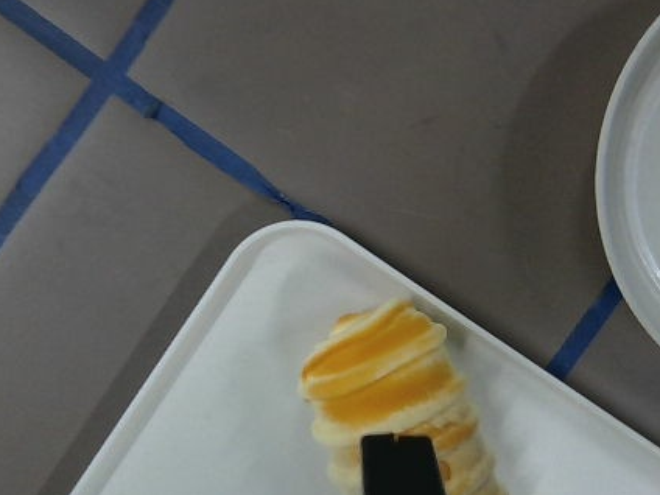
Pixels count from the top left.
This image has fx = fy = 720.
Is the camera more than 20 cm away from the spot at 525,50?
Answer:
Yep
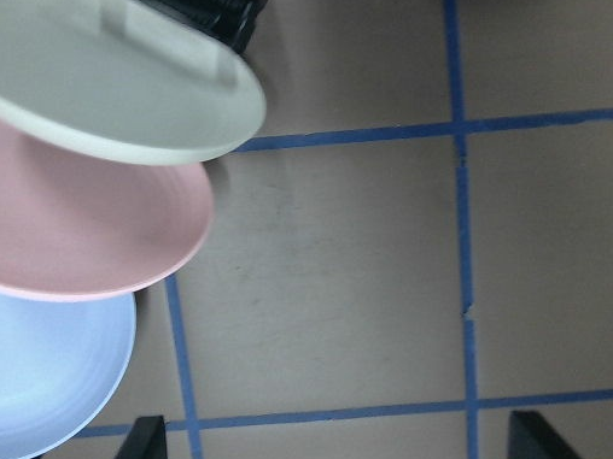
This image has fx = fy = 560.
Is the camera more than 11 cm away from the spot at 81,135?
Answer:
Yep
